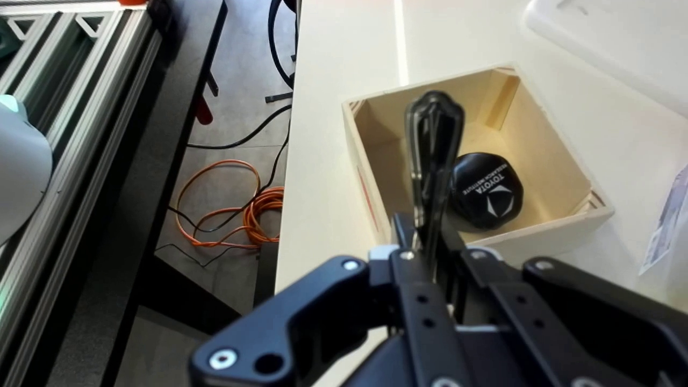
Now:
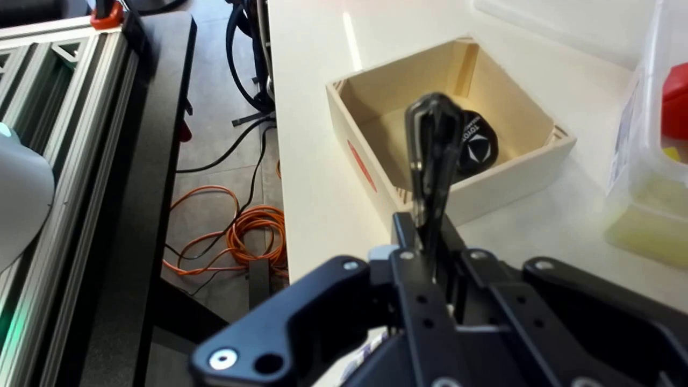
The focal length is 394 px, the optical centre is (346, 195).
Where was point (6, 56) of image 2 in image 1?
[31, 22]
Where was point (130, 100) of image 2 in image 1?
[146, 83]
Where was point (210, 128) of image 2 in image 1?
[243, 102]
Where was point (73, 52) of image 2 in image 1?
[95, 26]
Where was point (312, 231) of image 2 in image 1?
[306, 259]
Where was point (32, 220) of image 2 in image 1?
[22, 206]
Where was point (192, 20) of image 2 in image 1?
[223, 4]
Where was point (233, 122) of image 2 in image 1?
[266, 99]
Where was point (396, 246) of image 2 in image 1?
on the gripper
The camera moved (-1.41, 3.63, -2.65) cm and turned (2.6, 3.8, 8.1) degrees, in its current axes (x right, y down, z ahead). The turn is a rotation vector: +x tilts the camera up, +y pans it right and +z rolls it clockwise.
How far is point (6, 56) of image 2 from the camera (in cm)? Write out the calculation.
Match in image 1: (31, 22)
Lens distortion: small
Corrected for the turn = (31, 22) rotated by (-2.6, -3.8, -8.1) degrees = (-30, 83)
Parallax in x = -30 − 6 = -36 px
Pixels from centre = -30 − 346 = -376 px
Depth = (focal length × move right − pixels from centre × move ahead) ÷ parallax = (394 × (-1.41) − (-376) × (-2.65)) ÷ (-36) = (-555.54 − 996.4) ÷ (-36) = -1551.94 ÷ (-36) = 43.1 cm
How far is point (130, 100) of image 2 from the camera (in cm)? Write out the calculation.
Match in image 1: (146, 83)
Lens distortion: small
Corrected for the turn = (146, 83) rotated by (-2.6, -3.8, -8.1) degrees = (101, 130)
Parallax in y = 130 − 100 = 30 px
Pixels from centre = 130 − 195 = -65 px
Depth = (focal length × move down − pixels from centre × move ahead) ÷ parallax = (394 × 3.63 − (-65) × (-2.65)) ÷ 30 = (1430.22 − 172.25) ÷ 30 = 1257.97 ÷ 30 = 41.9 cm
